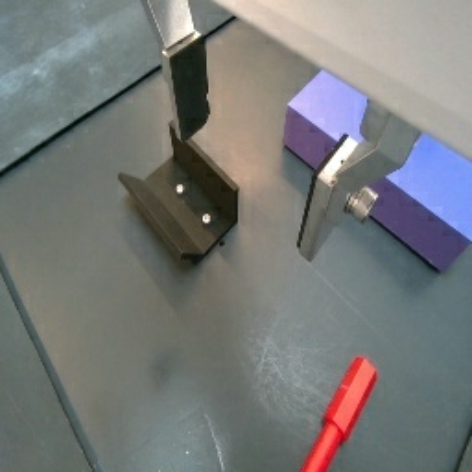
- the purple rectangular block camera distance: 0.300 m
